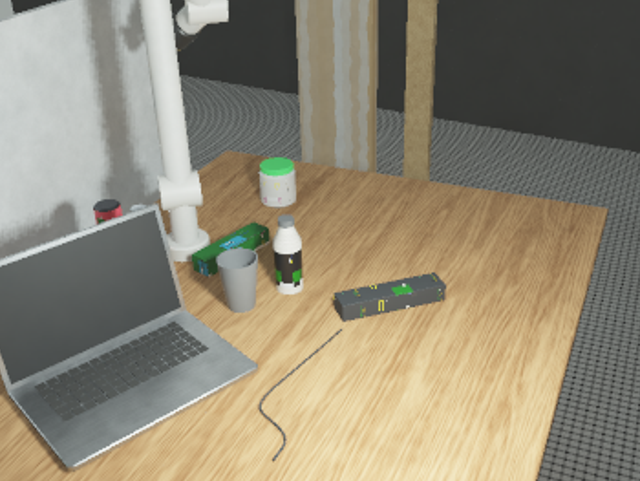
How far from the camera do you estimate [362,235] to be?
167.1cm

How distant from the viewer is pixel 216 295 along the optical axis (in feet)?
4.845

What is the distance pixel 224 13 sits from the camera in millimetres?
1550

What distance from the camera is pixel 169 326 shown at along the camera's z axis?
1368 mm

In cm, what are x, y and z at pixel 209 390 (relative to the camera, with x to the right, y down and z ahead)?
(-17.5, 23.7, 121.5)

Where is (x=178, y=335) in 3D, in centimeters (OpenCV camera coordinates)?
(-24.8, 16.7, 134.5)

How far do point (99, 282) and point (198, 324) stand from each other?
0.621 feet

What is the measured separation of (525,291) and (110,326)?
76.3 centimetres

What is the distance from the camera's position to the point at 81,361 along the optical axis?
1.289 metres

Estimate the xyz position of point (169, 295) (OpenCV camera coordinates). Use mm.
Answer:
(-273, 99, 1388)

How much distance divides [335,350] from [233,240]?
0.388 meters

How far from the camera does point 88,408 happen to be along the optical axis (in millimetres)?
1183

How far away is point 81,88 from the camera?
1.744 m

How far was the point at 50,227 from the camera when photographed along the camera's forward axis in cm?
173.2

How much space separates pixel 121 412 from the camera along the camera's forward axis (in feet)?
3.855
